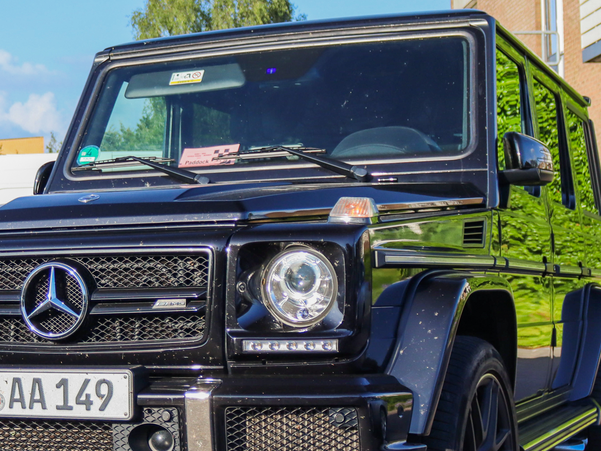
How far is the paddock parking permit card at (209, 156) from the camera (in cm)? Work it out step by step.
Edge pixels: (180, 157), (238, 151)
Actual size: about 22.5 cm
Apparent size = sqrt((238 - 180)^2 + (157 - 151)^2) = 58 px
Focal length: about 1140 px
Distance from the camera = focal length * actual size / apparent size = 1140 * 22.5 / 58 = 442.2 cm
